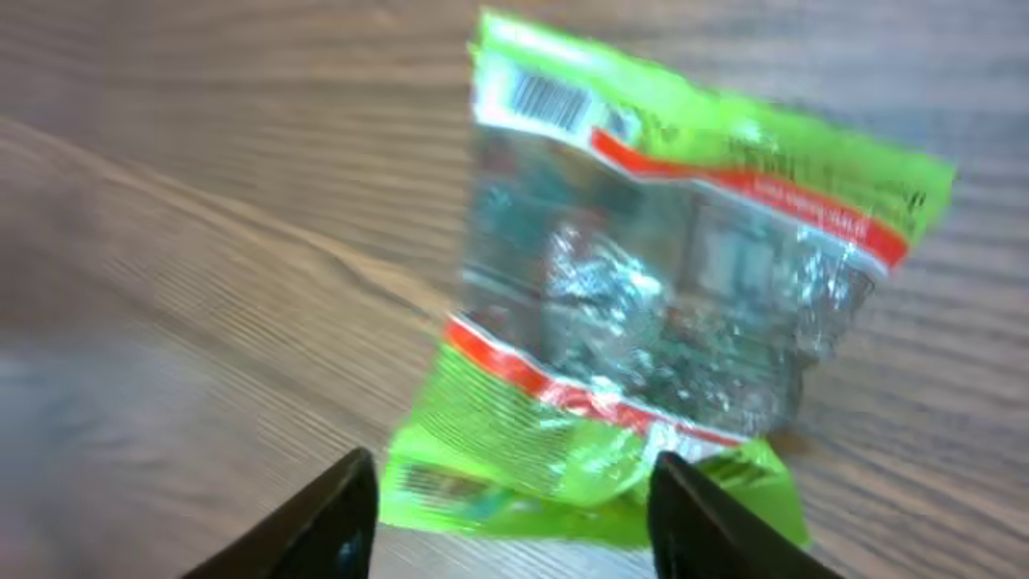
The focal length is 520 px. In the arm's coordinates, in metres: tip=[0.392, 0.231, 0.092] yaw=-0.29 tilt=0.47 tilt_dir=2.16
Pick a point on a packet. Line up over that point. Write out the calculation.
Packet: at (695, 222)
Spot straight below the gripper: (596, 370)
Gap right in the image ~ 0.026 m
Gap up in the image ~ 0.045 m
Image right, in the arm's axes = (cos(yaw), sin(yaw)) = (cos(-0.29), sin(-0.29)) = (0.958, -0.286)
Image up, in the arm's axes = (-sin(yaw), cos(yaw)) = (0.286, 0.958)
Move = gap right * image right + gap up * image up = 0.026 * (0.958, -0.286) + 0.045 * (0.286, 0.958) = (0.038, 0.036) m
Target = tip + move = (0.392, 0.231) + (0.038, 0.036) = (0.430, 0.267) m
Distance to move = sqrt(0.038**2 + 0.036**2) = 0.052 m
Lined up before the move (within 0.02 m)? 0.052 >= 0.02, so no
